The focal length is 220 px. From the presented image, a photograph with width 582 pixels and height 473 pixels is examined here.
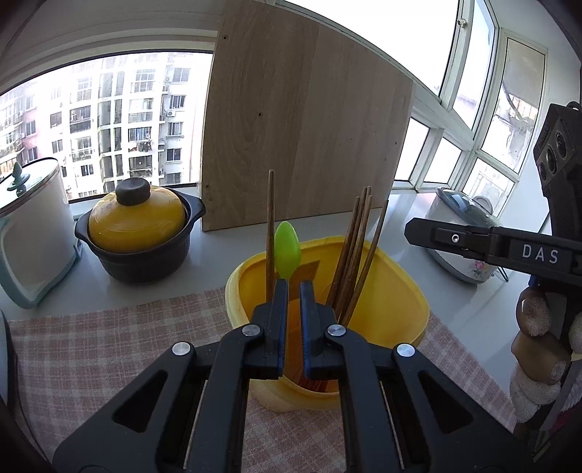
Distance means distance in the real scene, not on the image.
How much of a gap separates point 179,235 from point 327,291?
0.603 ft

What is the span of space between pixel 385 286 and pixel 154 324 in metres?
0.261

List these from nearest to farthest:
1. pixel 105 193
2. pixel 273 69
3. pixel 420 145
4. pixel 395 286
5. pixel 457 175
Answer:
1. pixel 395 286
2. pixel 273 69
3. pixel 105 193
4. pixel 420 145
5. pixel 457 175

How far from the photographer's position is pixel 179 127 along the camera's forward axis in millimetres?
373

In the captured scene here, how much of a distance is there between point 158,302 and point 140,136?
0.316m

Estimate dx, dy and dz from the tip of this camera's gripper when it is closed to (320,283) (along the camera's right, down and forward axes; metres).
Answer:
(0.029, 0.020, 0.091)

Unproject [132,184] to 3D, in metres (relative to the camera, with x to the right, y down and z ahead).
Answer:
(-0.203, -0.057, 0.228)

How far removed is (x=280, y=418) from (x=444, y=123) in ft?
3.617

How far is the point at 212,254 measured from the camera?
0.343m

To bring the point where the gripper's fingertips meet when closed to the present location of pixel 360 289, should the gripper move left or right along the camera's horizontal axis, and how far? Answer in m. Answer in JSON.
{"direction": "right", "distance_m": 0.061}

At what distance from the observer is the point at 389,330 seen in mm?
181

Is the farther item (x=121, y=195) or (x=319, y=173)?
(x=319, y=173)

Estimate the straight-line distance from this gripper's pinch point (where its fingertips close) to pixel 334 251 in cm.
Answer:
8.7

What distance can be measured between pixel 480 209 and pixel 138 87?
0.791 meters

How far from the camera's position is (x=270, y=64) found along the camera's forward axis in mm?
288

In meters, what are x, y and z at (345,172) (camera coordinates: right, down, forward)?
(0.123, -0.134, 0.501)

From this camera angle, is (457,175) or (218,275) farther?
(457,175)

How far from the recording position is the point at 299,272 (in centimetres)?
19.7

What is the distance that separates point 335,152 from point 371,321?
0.361m

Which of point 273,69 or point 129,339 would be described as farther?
point 273,69

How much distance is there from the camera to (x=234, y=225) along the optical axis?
41.1 centimetres

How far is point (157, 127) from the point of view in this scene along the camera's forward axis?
0.347 meters

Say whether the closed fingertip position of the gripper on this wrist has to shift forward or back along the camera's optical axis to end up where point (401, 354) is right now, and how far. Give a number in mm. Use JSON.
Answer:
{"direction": "back", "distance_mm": 67}

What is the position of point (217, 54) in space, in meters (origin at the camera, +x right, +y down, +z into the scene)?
(-0.109, -0.255, 0.240)

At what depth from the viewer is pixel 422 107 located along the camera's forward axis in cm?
60.2

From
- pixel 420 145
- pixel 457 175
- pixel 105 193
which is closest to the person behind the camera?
pixel 105 193

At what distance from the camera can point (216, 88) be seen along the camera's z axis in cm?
27.0
